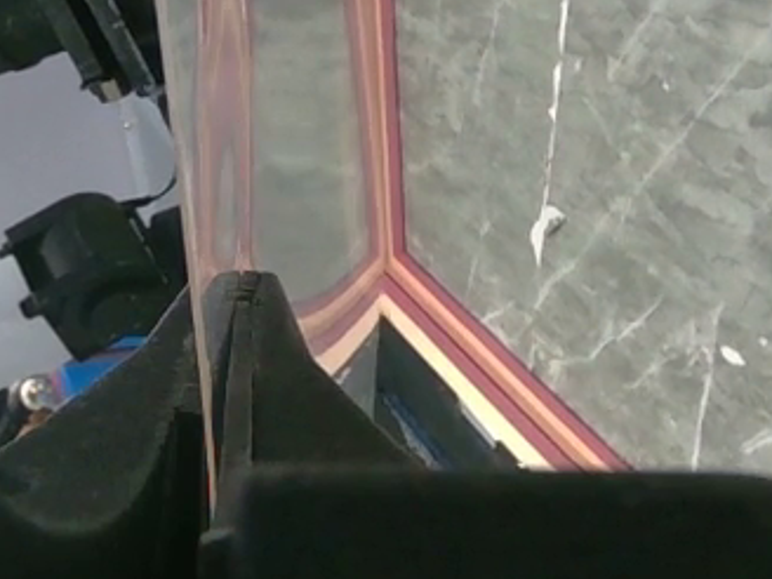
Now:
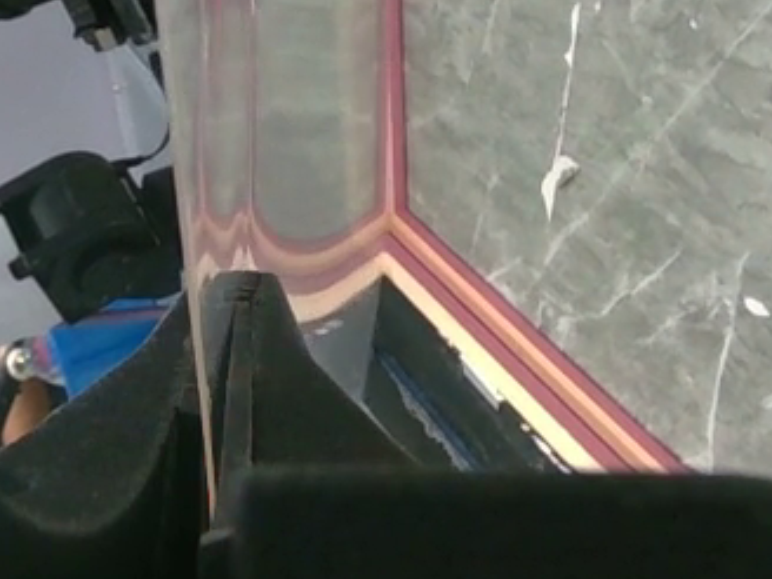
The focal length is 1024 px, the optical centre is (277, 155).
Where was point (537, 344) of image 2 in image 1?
[530, 386]
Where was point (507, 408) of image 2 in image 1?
[503, 448]
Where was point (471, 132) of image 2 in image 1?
[464, 180]
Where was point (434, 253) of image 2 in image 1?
[431, 295]
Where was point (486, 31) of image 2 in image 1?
[475, 84]
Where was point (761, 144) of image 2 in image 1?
[731, 201]
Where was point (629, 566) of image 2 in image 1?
on the gripper
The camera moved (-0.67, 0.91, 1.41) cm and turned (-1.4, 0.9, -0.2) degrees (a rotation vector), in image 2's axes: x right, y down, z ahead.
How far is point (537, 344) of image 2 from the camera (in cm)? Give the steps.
Same point in image 1: (530, 386)
Lens distortion: small
Corrected for the turn = (530, 386) rotated by (1.4, -0.9, 0.2) degrees = (511, 360)
Disparity in x = 511 - 537 = -26 px
Pixels from centre = 511 - 277 = 234 px
Depth = (focal length · move right - pixels from centre · move ahead) / disparity = (1024 · (-0.67) - 234 · 1.41) / (-26) = (-686.08 - 329.94) / (-26) = -1016.02 / (-26) = 39.1 cm
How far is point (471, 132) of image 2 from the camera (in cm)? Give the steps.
Same point in image 1: (464, 180)
Lens distortion: small
Corrected for the turn = (464, 180) rotated by (1.4, -0.9, 0.2) degrees = (447, 156)
Disparity in x = 447 - 471 = -24 px
Pixels from centre = 447 - 277 = 170 px
Depth = (focal length · move right - pixels from centre · move ahead) / disparity = (1024 · (-0.67) - 170 · 1.41) / (-24) = (-686.08 - 239.7) / (-24) = -925.78 / (-24) = 38.6 cm
